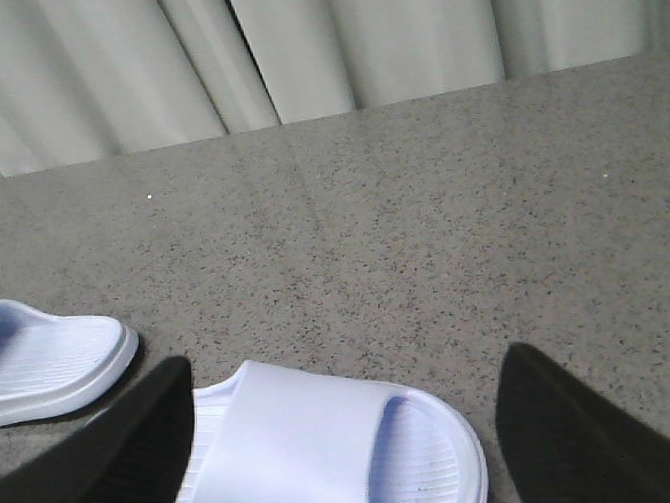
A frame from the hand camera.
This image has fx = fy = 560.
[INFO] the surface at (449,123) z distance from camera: 0.554m
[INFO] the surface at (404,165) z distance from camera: 0.519m
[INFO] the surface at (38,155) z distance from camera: 0.786m
